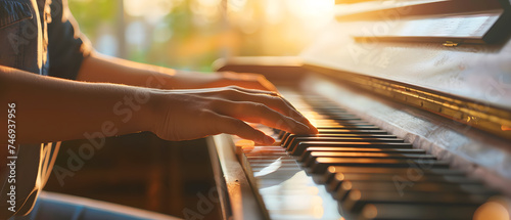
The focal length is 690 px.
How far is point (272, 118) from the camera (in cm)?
45.0
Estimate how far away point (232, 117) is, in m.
0.45
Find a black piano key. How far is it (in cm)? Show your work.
Position in the image: (410, 188)
Edges: (332, 192), (494, 190)
Apparent span = √((494 − 332)² + (192 − 190)²) = 162 px
Physical span ≈ 8.5 cm
Depth = focal length × physical span / apparent span = 690 × 8.5 / 162 = 36.2 cm
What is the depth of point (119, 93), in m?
0.44
